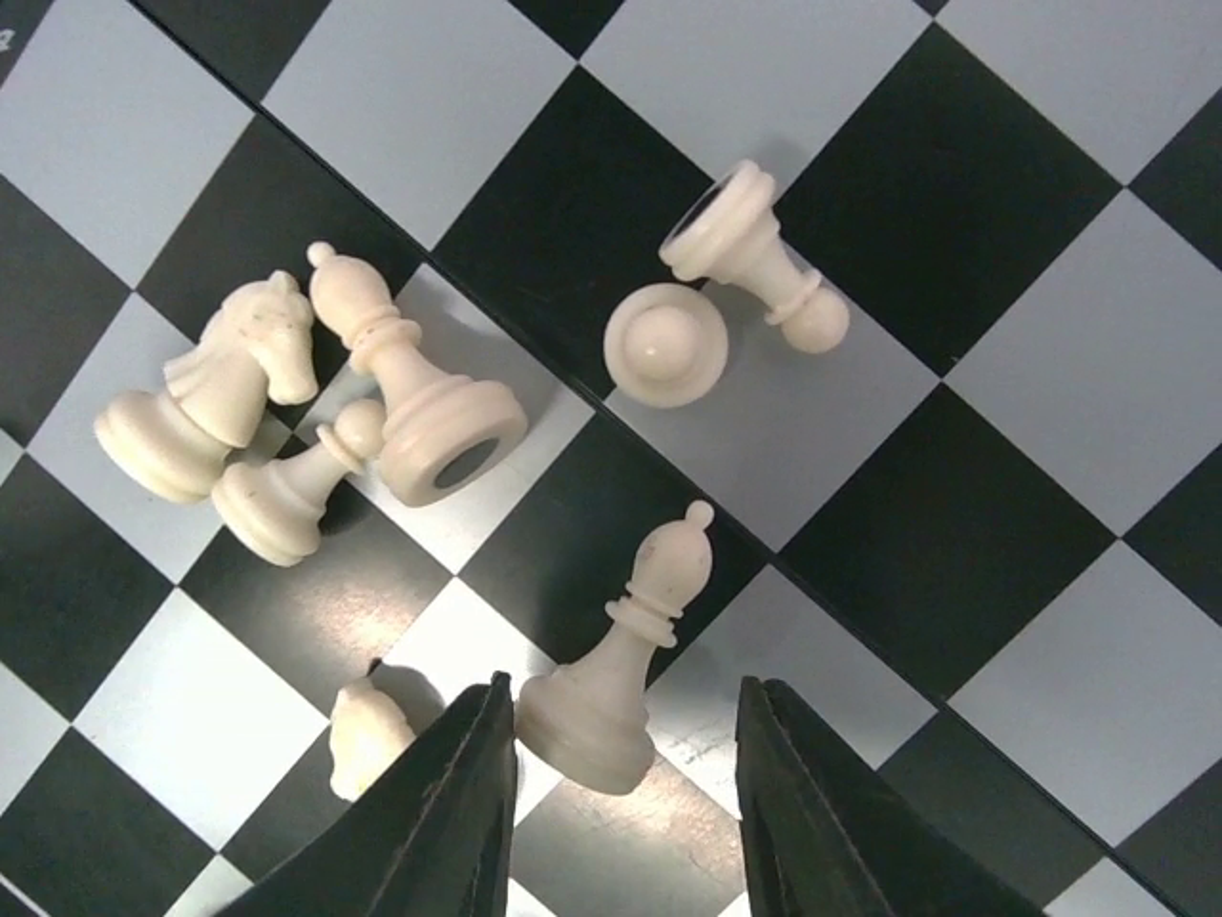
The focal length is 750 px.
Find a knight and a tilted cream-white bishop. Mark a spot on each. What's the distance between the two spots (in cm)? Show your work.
Knight: at (201, 402), depth: about 9.7 cm
Tilted cream-white bishop: at (631, 660), depth: about 9.7 cm
Difference across the image: about 6.5 cm
Depth difference = 9.7 - 9.7 = 0.0 cm
Straight-line distance = sqrt(difference across the image^2 + depth difference^2) = sqrt(6.5^2 + 0.0^2) = 6.5 cm
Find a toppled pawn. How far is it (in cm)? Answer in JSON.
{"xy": [764, 249], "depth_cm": 8.7}
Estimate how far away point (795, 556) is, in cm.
10.2
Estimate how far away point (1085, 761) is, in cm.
10.2
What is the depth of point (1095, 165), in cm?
9.1
